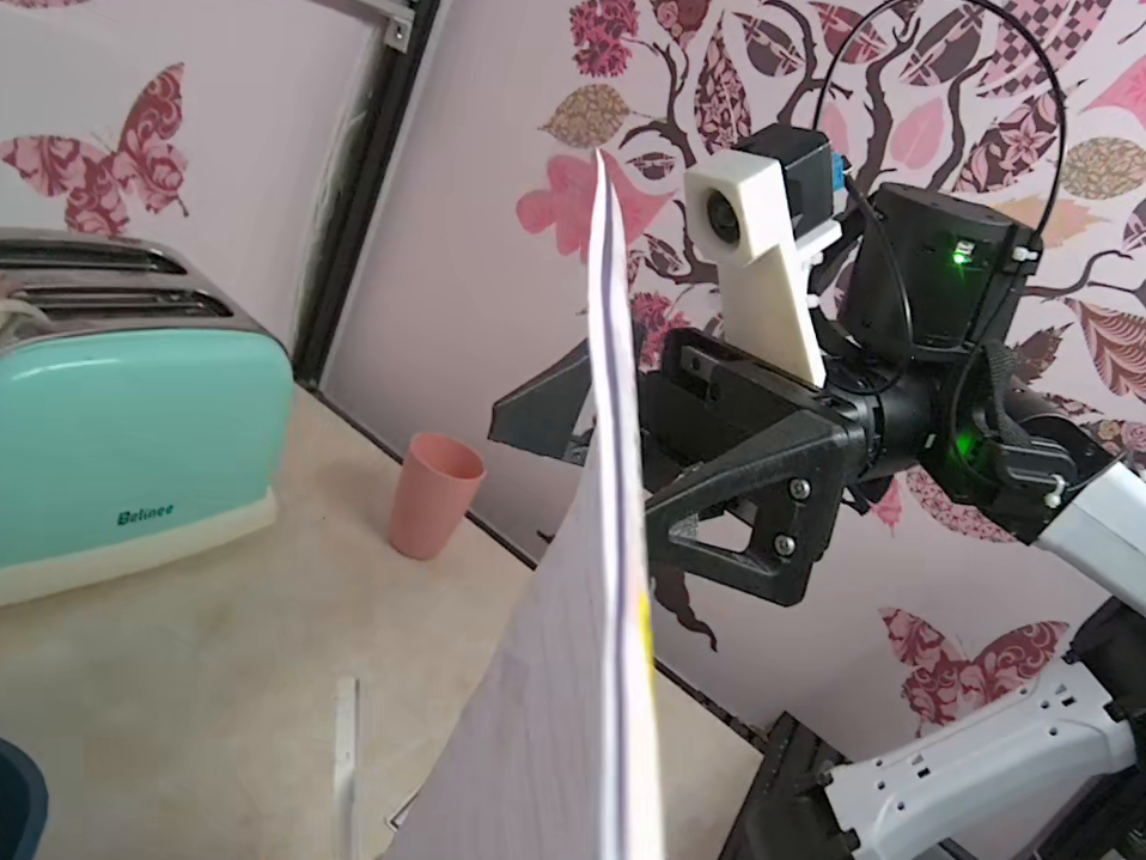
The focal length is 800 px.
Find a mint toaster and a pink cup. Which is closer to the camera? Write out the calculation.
Mint toaster: at (48, 444), depth ≈ 51.9 cm
Pink cup: at (439, 480), depth ≈ 76.4 cm
Comparison: 51.9 < 76.4
Closer to the camera: mint toaster
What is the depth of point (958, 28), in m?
0.694
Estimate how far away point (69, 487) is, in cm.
54.7
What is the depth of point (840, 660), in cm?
87.7
